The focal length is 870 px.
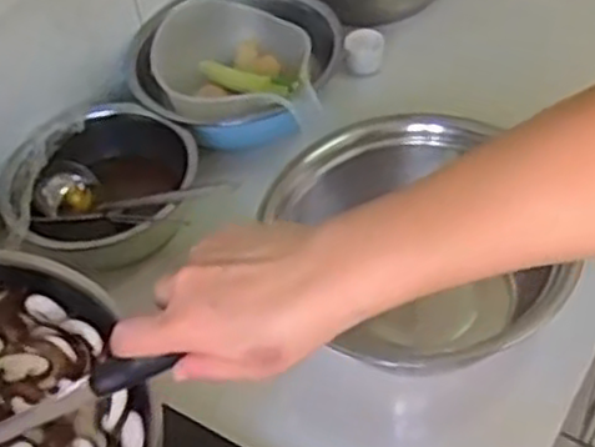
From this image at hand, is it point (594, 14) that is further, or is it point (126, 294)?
point (594, 14)

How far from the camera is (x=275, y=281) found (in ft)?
1.391

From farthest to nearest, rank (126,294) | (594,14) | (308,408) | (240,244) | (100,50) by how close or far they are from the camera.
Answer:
(594,14), (100,50), (126,294), (308,408), (240,244)

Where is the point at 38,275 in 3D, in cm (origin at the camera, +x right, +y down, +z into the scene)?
(-19.2, 3.8, 64.5)

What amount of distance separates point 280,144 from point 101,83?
0.216 m

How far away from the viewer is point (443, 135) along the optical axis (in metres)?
0.779

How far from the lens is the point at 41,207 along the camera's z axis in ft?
2.771

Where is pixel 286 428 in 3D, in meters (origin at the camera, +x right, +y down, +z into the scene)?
(-0.009, 0.161, 0.679)

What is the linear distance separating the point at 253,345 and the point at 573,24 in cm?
108.6

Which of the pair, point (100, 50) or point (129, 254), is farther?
point (100, 50)

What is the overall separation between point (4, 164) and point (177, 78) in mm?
227

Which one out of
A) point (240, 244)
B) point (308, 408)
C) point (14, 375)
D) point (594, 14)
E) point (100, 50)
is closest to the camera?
point (240, 244)

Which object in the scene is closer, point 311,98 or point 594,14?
point 311,98

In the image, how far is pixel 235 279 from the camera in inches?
17.12

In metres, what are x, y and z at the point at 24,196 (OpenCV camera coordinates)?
(-0.260, -0.026, 0.832)

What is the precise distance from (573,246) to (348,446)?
0.320 metres

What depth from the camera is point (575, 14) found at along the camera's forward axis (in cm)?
133.2

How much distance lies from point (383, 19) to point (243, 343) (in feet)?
2.173

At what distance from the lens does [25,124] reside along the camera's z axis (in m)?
0.857

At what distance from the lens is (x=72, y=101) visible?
2.960 feet

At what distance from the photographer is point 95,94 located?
933 mm

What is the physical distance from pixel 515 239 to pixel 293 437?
0.330 meters

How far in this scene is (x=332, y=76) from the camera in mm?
971
